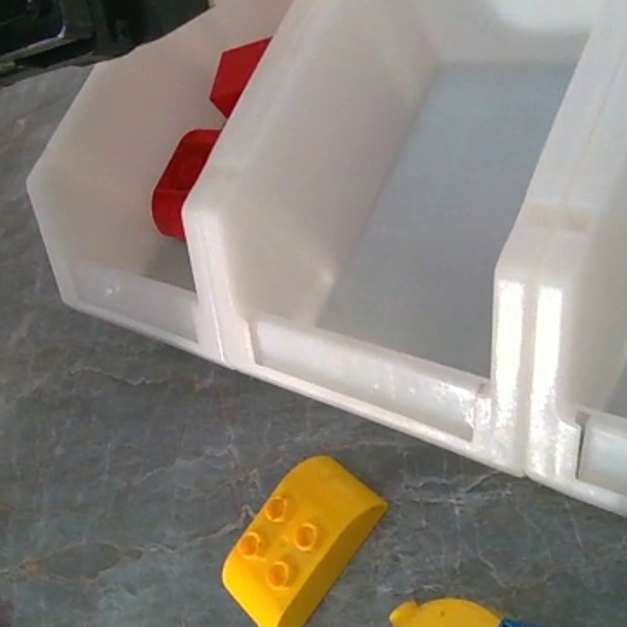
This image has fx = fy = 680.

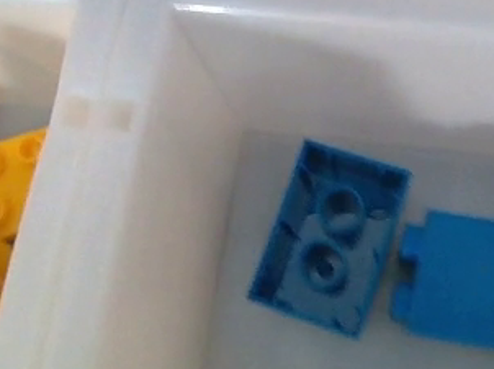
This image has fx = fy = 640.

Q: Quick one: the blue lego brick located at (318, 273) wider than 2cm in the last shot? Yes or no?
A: Yes.
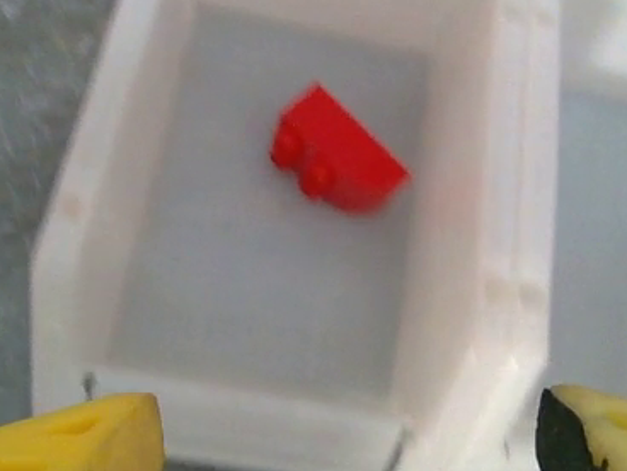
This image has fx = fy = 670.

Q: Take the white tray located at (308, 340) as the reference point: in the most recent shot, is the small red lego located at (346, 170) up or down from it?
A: Up.
